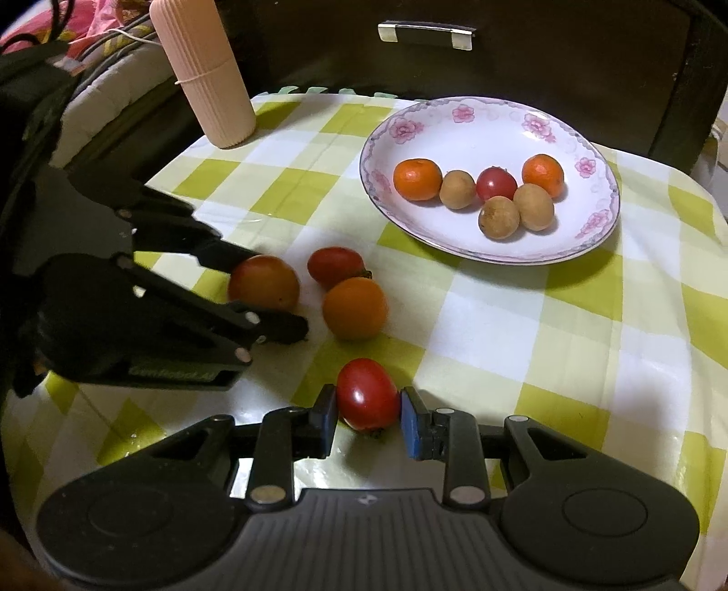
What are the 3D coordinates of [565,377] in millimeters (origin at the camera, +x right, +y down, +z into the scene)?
(108, 33, 160)

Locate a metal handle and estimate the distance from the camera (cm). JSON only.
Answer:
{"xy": [425, 33], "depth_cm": 21.8}

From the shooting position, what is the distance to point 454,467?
0.068m

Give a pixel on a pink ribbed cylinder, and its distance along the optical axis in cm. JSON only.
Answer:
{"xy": [204, 73], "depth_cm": 22.0}

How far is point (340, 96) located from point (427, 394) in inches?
12.91

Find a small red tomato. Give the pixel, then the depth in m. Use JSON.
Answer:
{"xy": [366, 393], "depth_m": 0.132}

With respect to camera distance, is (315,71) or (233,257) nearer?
(233,257)

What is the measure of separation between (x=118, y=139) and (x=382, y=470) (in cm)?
42.4

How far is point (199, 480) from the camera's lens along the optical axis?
5.6cm

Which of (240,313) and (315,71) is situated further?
(315,71)

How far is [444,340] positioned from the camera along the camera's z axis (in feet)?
0.599

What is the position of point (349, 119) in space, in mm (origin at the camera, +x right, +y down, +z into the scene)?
(-18, -194, 295)

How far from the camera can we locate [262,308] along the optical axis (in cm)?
16.5

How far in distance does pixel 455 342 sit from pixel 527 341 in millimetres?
41

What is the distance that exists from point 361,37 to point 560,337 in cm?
33.3

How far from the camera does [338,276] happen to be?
0.627 ft

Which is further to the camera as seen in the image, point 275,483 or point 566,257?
point 566,257

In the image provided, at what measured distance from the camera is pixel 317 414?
0.104 meters

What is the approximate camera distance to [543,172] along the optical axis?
192 millimetres

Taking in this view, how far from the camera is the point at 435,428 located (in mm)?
98
